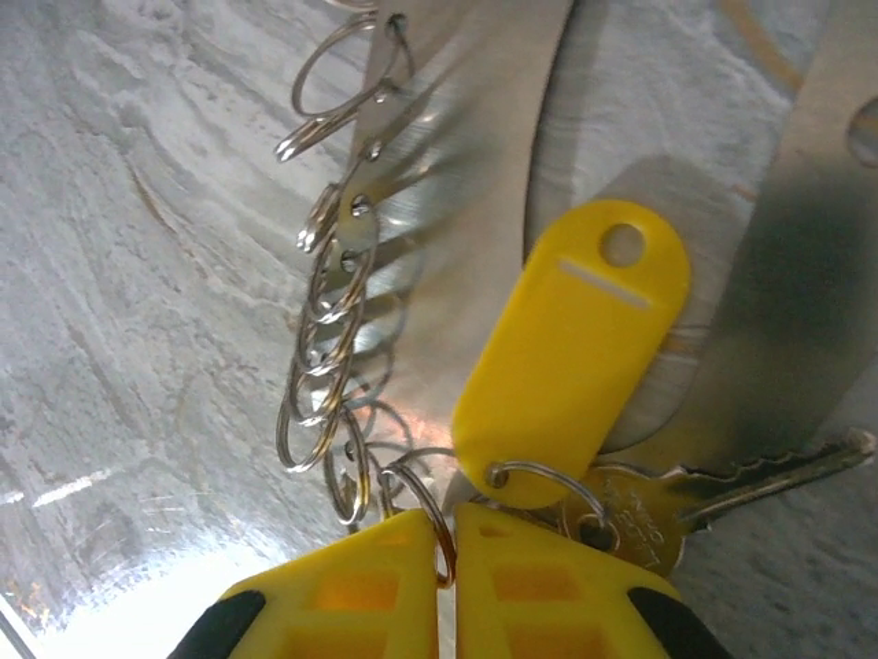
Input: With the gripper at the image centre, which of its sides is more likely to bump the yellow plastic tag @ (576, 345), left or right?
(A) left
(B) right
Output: B
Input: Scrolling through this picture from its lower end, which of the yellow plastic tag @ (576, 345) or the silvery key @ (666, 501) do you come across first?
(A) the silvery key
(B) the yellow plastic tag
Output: A
